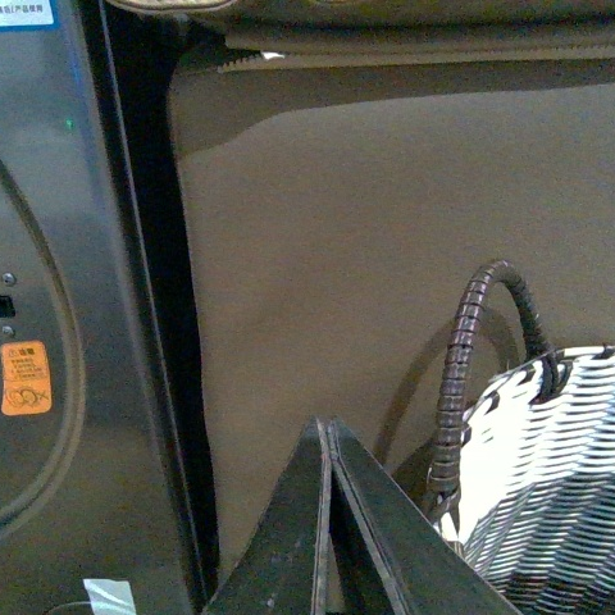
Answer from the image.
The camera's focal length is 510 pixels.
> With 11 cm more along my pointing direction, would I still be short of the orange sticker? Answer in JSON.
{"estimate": true}
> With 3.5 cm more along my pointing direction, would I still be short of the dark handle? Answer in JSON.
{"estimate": true}
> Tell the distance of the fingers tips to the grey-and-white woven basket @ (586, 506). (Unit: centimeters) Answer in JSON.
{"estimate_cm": 4.7}
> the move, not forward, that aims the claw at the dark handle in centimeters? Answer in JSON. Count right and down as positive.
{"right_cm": 6.1, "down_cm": 8.5}
